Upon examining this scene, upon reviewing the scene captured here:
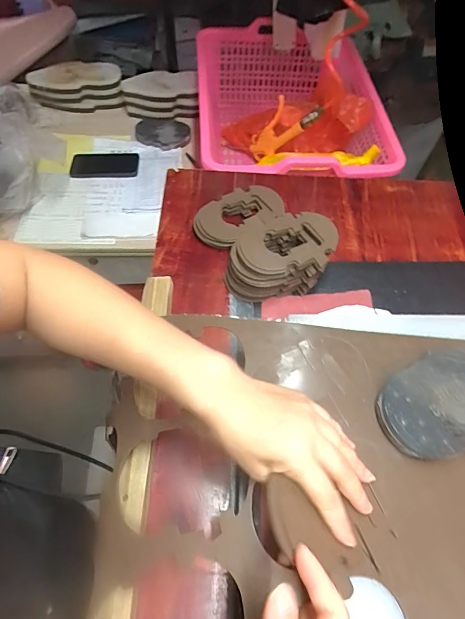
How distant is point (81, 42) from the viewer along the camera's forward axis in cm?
151.7

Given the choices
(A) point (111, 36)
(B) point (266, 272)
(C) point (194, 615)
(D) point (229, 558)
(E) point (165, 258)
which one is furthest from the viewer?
(A) point (111, 36)

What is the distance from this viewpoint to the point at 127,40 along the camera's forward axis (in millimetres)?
1712

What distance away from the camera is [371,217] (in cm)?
57.4

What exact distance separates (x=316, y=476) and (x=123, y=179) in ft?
2.584

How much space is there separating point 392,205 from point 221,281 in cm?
30.4

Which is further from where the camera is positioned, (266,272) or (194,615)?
(266,272)

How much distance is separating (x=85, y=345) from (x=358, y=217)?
447 millimetres

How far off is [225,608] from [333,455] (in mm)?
176

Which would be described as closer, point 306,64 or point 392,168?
point 392,168

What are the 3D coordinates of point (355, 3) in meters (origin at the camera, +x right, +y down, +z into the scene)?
(0.206, -0.513, 0.632)

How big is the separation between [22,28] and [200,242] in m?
1.393

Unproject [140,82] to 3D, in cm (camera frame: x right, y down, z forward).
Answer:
(-22.5, -55.3, 92.0)

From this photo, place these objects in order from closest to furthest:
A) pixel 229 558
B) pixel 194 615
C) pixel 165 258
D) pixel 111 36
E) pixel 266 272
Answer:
pixel 229 558
pixel 194 615
pixel 266 272
pixel 165 258
pixel 111 36

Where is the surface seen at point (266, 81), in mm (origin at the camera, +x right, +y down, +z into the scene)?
(88, -586, 970)

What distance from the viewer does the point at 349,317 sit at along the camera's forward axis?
0.412 m

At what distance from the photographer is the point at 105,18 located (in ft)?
4.976

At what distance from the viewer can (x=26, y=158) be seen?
645mm

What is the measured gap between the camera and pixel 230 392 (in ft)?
0.962

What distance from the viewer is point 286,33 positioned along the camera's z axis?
2.828 ft

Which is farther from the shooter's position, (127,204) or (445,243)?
(127,204)

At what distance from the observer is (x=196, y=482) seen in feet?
1.262

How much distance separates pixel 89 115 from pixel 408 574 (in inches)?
43.84
